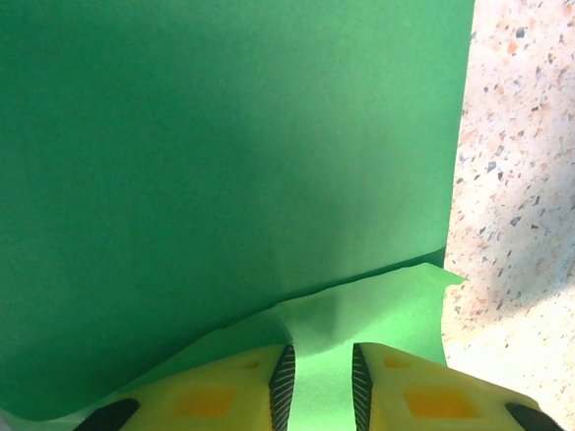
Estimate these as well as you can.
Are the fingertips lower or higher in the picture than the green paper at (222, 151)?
lower
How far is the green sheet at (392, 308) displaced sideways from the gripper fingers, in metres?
0.02 metres right
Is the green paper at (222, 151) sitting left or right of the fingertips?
left
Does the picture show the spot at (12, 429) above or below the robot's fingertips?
below
